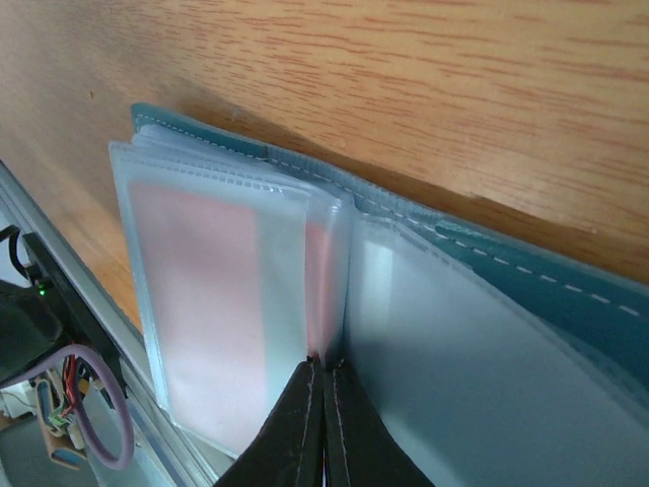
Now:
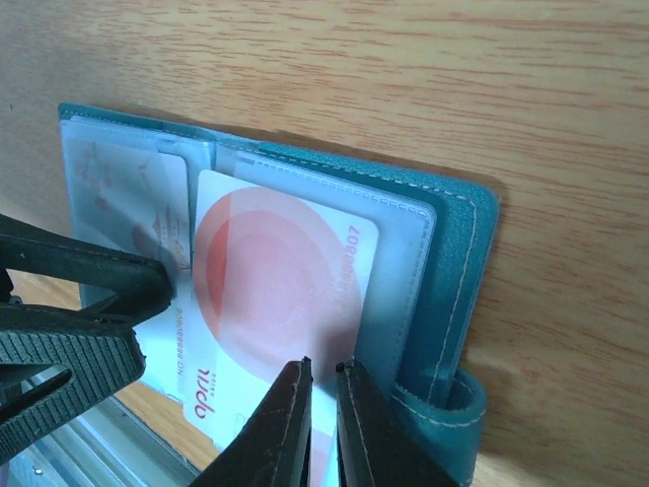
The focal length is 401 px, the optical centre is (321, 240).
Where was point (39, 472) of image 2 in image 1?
[138, 444]
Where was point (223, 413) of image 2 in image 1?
out of view
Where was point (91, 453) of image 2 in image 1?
[184, 447]
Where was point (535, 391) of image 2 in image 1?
out of view
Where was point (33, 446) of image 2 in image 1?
[134, 419]
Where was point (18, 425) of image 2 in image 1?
moved
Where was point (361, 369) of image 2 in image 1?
on the gripper
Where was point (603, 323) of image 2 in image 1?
out of view
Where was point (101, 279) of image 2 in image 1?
moved
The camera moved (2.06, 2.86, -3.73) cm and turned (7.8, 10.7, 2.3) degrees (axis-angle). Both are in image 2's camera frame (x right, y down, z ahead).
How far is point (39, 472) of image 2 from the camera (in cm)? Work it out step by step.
Match in image 1: (138, 444)
Lens distortion: small
Corrected for the turn = (138, 444) rotated by (-7.8, -10.7, -2.3) degrees = (26, 560)
Parallax in y = 560 - 472 = 88 px
Pixels from centre = 560 - 240 = 320 px
Depth = (focal length * move down - pixels from centre * move ahead) / parallax = (401 * 2.86 - 320 * (-3.73)) / 88 = (1146.86 - (-1193.6)) / 88 = 2340.46 / 88 = 26.6 cm
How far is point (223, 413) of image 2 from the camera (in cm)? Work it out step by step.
Match in image 1: out of view, so can't triangulate
Estimated depth ~ 12.3 cm
